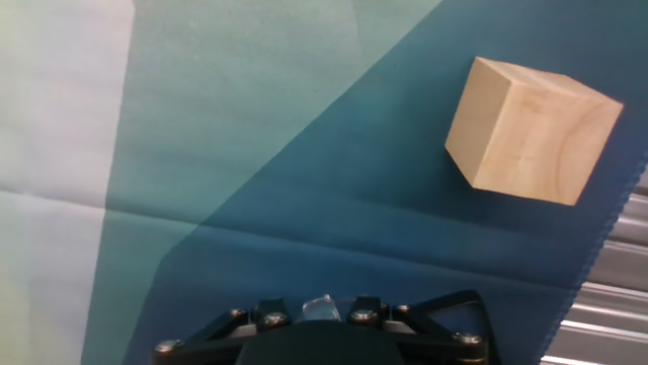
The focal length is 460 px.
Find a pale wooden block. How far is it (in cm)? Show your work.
Pixel: (534, 121)
Opposite edges: (458, 110), (597, 158)
Span in pixels = √((597 - 458)² + (158 - 110)²) = 147 px
True span ≈ 7.9 cm
Depth = focal length · true span / span in pixels = 460 · 7.9 / 147 = 24.7 cm
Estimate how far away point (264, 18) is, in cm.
26.1
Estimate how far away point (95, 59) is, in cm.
26.9
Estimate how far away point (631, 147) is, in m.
0.299
